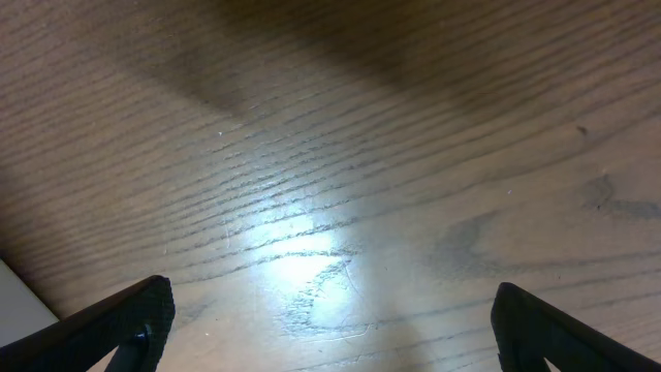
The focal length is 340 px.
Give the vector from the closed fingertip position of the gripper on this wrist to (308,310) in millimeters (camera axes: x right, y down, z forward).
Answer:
(-10, 35, 92)

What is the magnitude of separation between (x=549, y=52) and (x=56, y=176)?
0.230m

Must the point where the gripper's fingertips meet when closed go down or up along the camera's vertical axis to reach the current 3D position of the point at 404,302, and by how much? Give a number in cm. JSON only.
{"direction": "down", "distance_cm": 3.0}

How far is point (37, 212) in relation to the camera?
164 mm

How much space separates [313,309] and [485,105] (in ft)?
0.446

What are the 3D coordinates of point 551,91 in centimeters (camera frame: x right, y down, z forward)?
(9.9, -4.1, 14.7)

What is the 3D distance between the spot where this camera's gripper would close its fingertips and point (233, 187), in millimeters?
87

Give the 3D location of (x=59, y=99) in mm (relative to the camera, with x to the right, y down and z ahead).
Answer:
(-118, -37, 146)

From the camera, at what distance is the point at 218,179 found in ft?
0.523

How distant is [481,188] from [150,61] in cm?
16.1

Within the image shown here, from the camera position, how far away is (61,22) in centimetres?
13.5

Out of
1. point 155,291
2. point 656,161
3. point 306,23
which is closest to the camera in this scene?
point 155,291

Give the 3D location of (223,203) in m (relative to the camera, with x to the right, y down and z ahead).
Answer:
(-0.051, 0.009, 0.164)

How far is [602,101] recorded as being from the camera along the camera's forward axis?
0.488 feet

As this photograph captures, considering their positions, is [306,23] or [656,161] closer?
[306,23]

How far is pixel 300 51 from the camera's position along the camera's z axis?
140 mm

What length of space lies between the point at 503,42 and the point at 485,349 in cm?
17.0

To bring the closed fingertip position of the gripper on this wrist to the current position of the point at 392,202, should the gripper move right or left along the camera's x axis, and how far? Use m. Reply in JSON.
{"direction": "right", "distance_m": 0.032}

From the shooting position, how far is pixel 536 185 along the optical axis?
0.532 feet

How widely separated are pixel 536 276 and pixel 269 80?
172 millimetres

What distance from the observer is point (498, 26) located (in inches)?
5.42

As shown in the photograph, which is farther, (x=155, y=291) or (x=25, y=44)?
(x=25, y=44)

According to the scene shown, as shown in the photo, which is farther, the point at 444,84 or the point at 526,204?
the point at 526,204

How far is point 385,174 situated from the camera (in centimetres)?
16.0

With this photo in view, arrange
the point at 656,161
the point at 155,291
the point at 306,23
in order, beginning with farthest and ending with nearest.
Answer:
the point at 656,161 > the point at 306,23 > the point at 155,291

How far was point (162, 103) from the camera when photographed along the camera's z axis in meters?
0.147

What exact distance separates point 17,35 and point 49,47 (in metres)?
0.012
